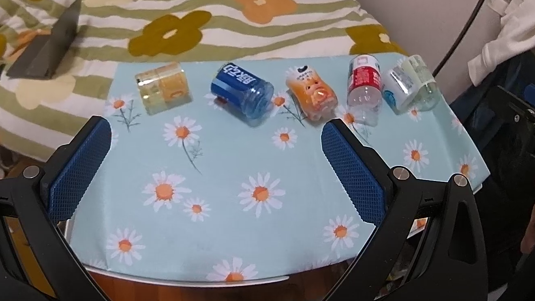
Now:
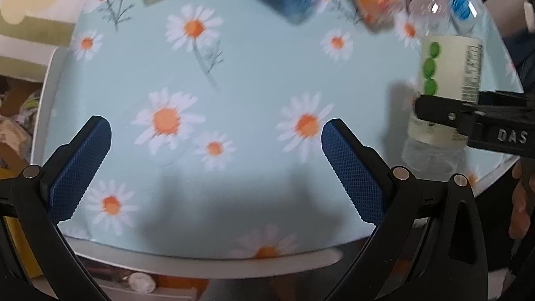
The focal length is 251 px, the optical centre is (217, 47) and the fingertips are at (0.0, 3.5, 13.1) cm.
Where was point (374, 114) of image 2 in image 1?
[311, 184]
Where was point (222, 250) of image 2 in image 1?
[202, 275]
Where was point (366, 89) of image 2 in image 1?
[306, 167]
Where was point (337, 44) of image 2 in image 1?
[285, 138]
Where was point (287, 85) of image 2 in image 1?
[246, 167]
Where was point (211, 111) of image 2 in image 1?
[195, 186]
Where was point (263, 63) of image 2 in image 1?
[230, 154]
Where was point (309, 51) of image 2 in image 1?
[263, 144]
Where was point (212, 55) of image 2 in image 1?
[194, 150]
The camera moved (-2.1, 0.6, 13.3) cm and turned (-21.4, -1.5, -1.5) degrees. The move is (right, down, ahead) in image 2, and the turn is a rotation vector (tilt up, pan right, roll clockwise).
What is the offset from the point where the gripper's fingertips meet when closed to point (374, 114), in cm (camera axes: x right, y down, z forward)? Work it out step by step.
Same point in image 1: (311, 184)
Lens distortion: too large to triangulate
Estimated depth: about 21.9 cm
Right of the camera: about 16.5 cm
Down from the camera: about 7.1 cm
From the fingertips = (right, down, depth) - fingertips = (16.5, 7.1, 21.9) - (0.0, 3.5, 13.1) = (16.5, 3.6, 8.8) cm
Between the fingers? no
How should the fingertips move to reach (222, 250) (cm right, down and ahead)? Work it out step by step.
Same point in image 1: (202, 275)
Lens distortion: too large to triangulate
Estimated depth: about 16.3 cm
Right of the camera: about 0.4 cm
Down from the camera: about 17.6 cm
From the fingertips = (right, down, depth) - fingertips = (0.4, 17.6, 16.3) - (0.0, 3.5, 13.1) = (0.4, 14.1, 3.2) cm
Between the fingers? no
